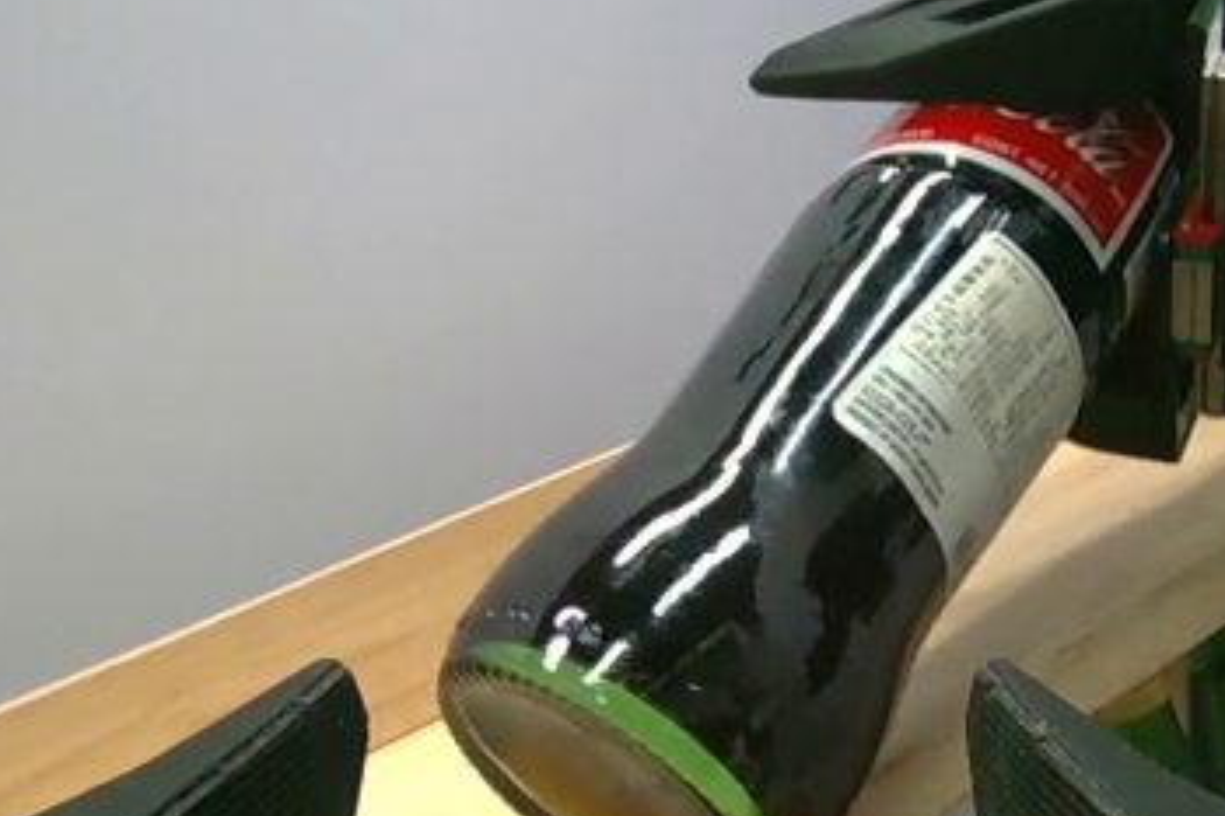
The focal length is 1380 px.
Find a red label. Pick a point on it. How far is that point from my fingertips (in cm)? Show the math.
Where the fingertips would meet: pixel (657, 694), depth ≈ 14.9 cm
Red label: pixel (1093, 162), depth ≈ 24.2 cm
Forward = object depth - fingertip depth = 24.2 - 14.9 = 9.3 cm
Right of the fingertips ≈ 7.3 cm
Down from the fingertips ≈ -8.2 cm
Total distance = √(forward² + right² + down²) = √(9.3² + 7.3² + (-8.2)²) = 14.4 cm
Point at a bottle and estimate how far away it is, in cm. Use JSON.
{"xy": [673, 677], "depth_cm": 18.7}
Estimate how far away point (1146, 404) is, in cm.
28.5
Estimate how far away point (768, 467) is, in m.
0.205
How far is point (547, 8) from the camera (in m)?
0.536
